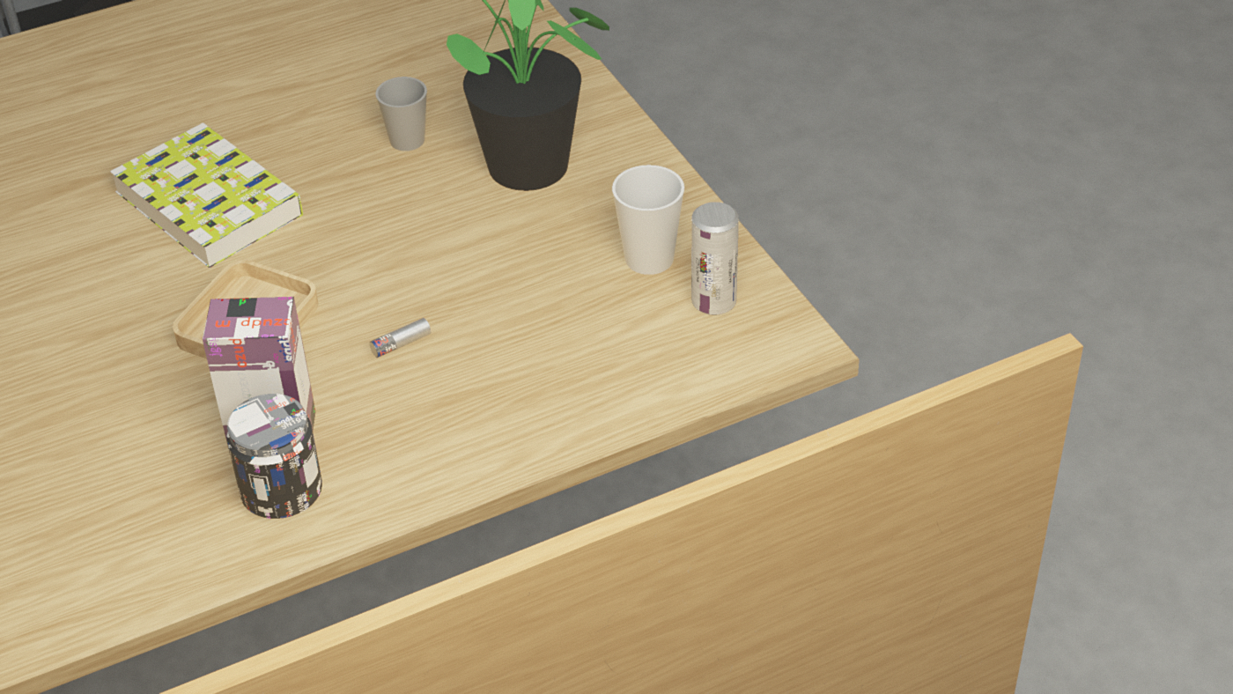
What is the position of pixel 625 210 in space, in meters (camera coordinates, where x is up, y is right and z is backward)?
(0.158, 0.011, -2.238)

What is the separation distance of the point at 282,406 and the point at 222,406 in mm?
88

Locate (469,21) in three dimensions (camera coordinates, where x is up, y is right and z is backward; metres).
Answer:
(0.456, -0.205, -2.703)

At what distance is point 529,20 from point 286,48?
0.56 meters

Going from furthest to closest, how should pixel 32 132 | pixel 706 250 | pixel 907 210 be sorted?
pixel 907 210, pixel 32 132, pixel 706 250

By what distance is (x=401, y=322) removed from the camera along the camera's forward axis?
7.408 ft

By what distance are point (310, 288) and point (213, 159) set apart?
0.28 metres

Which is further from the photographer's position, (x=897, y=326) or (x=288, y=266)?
(x=897, y=326)

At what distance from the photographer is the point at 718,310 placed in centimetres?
224.4

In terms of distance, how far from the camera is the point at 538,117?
7.634ft

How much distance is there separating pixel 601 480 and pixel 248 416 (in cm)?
107.7

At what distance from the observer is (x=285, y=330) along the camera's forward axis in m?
2.00

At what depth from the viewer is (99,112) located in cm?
257.0

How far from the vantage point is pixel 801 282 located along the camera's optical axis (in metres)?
3.33

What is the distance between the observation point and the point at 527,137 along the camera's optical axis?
7.713 ft

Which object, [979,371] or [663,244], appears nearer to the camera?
[979,371]

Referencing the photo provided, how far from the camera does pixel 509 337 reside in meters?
2.23

